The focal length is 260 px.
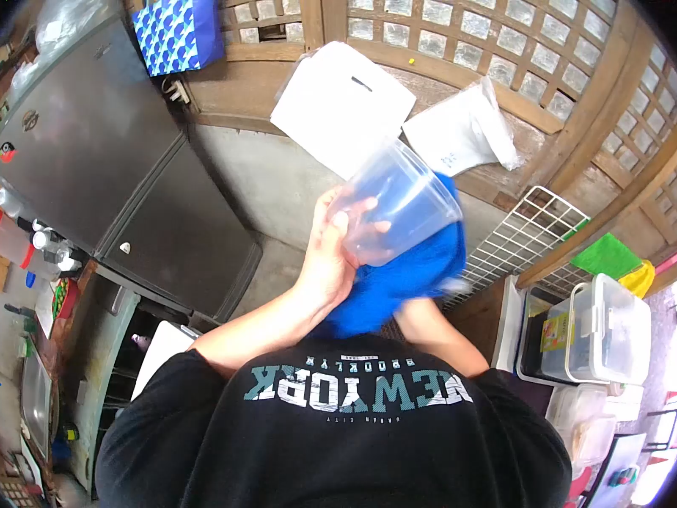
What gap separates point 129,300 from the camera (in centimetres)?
96.1

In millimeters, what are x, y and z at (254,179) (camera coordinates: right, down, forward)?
(-366, -331, 1076)

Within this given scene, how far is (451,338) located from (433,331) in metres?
0.03

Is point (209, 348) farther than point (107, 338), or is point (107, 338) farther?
point (107, 338)

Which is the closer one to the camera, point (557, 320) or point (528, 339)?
point (557, 320)

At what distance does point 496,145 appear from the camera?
411 mm

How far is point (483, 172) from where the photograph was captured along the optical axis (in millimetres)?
574

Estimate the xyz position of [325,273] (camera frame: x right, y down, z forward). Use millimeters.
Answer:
(-14, 20, 270)

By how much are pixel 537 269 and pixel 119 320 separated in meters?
1.73

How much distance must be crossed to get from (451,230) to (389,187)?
0.319ft

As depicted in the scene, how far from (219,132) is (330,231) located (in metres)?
0.89

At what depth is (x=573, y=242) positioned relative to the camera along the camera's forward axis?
1.450ft

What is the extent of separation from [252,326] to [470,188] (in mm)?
621

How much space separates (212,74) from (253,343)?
778 mm

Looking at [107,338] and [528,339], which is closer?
[528,339]

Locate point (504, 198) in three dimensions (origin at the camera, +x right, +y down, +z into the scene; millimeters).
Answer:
(459, -159, 603)

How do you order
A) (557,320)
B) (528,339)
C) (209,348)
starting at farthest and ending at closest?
(528,339) → (557,320) → (209,348)

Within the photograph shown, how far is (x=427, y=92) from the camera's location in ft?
1.53

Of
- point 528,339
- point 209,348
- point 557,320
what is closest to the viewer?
point 209,348

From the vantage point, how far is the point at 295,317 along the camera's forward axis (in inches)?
11.54

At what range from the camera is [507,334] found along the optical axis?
623 millimetres

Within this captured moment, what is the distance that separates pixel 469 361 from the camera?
0.32 metres

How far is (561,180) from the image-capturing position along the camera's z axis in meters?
0.45
